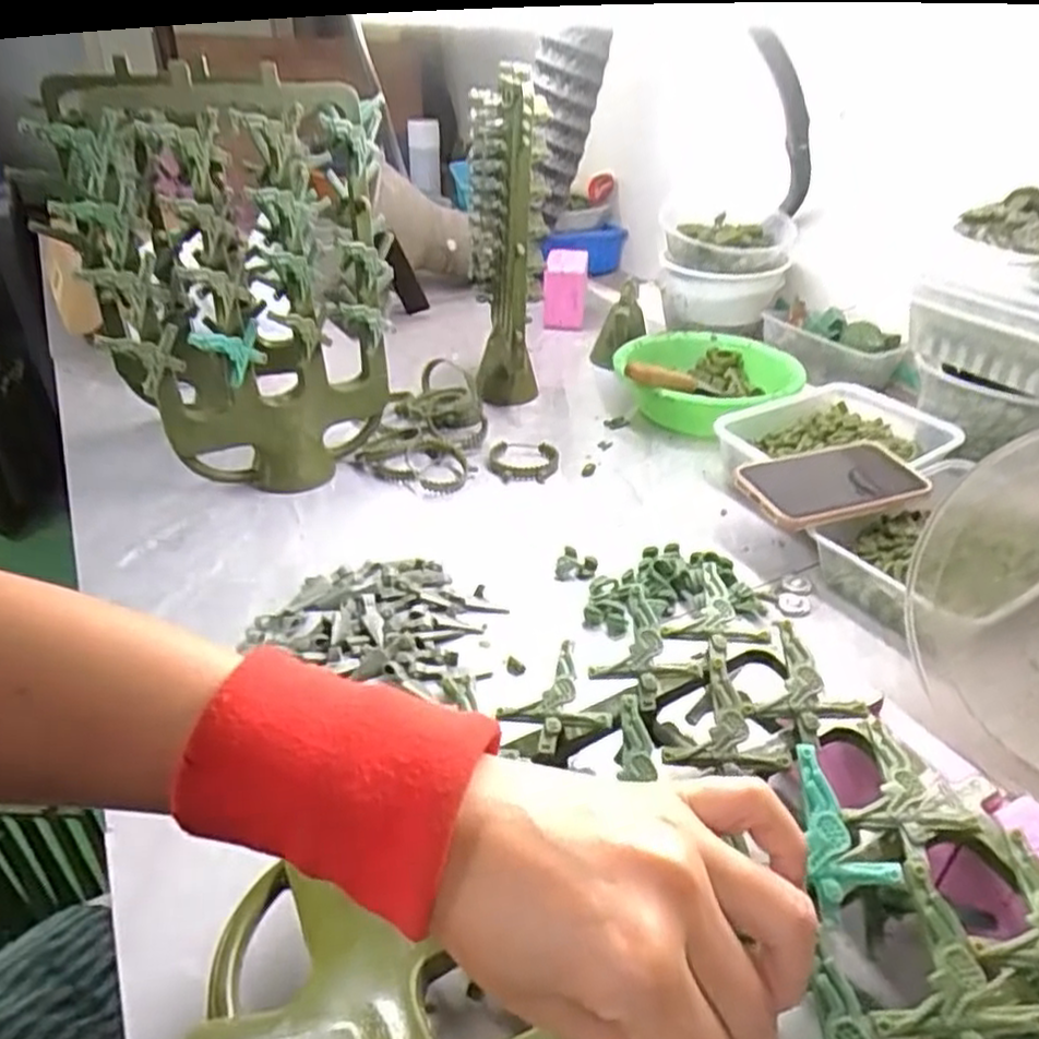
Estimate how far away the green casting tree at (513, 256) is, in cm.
80.7
